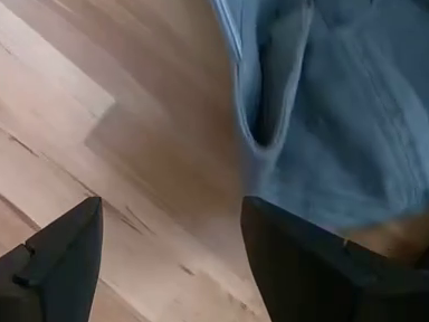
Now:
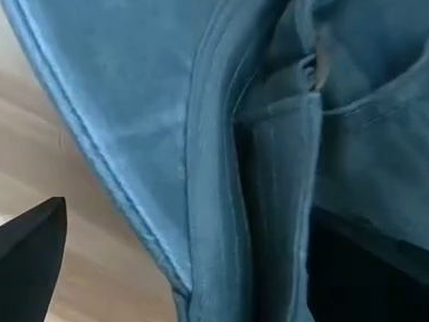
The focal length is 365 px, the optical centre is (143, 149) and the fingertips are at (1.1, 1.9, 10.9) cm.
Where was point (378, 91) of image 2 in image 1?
[330, 32]
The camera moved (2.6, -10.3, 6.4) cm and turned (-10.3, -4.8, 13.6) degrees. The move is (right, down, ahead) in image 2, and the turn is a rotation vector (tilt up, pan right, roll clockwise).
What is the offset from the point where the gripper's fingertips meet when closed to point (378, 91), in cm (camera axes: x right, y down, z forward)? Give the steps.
Match in image 1: (330, 32)
Lens distortion: small
With the camera's turn undone = (330, 32) rotated by (10.3, 4.8, -13.6) degrees = (344, -105)
Disparity in y = -105 - 91 = -196 px
Pixels from centre = -105 - 149 = -254 px
Depth = (focal length · move down - pixels from centre · move ahead) / disparity = (365 · (-10.3) - (-254) · 6.4) / (-196) = (-3759.5 - (-1625.6)) / (-196) = -2133.9 / (-196) = 10.9 cm
Right of the camera = (x - centre x) · depth / focal length = (378 - 143) · 10.9 / 365 = 7.0 cm
Down from the camera = (y - centre y) · depth / focal length = (91 - 149) · 10.9 / 365 = -1.7 cm
From the fingertips = (right, down, depth) - fingertips = (7.0, -1.7, 10.9) - (1.1, 1.9, 10.9) = (5.9, -3.6, 0.0) cm
Is that point where the fingertips would close? no
